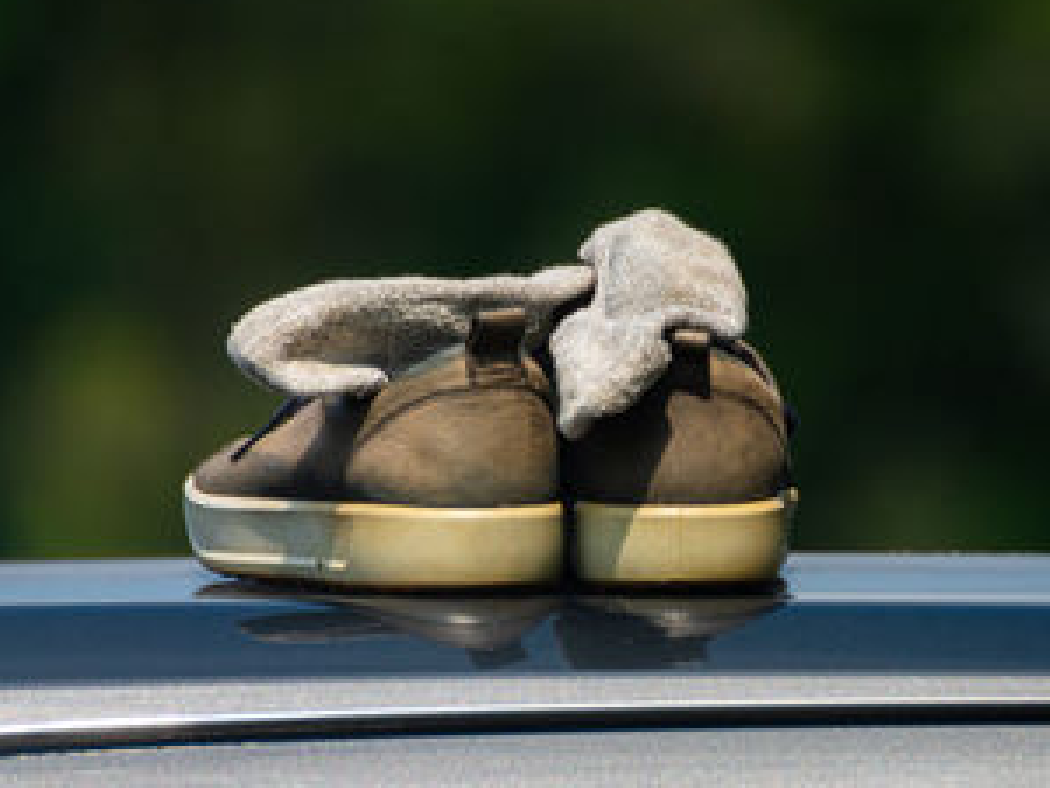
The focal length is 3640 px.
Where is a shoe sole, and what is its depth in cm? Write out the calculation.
Pixel: (376, 541)
Opposite edges: (190, 534), (561, 551)
Apparent span = √((561 − 190)² + (551 − 534)²) = 371 px
Actual span ≈ 12.9 cm
Distance = focal length × actual span ÷ apparent span = 3640 × 12.9 ÷ 371 = 126.6 cm
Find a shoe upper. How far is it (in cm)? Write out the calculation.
Pixel: (414, 436)
Opposite edges: (194, 481), (551, 408)
Apparent span = √((551 − 194)² + (481 − 408)²) = 364 px
Actual span ≈ 12.8 cm
Distance = focal length × actual span ÷ apparent span = 3640 × 12.8 ÷ 364 = 128.0 cm
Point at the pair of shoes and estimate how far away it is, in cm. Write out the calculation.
Pixel: (512, 478)
Opposite edges: (183, 499), (785, 464)
Apparent span = √((785 − 183)² + (499 − 464)²) = 603 px
Actual span ≈ 21.1 cm
Distance = focal length × actual span ÷ apparent span = 3640 × 21.1 ÷ 603 = 127.4 cm
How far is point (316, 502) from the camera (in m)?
1.287
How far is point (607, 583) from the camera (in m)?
1.260
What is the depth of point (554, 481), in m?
1.279
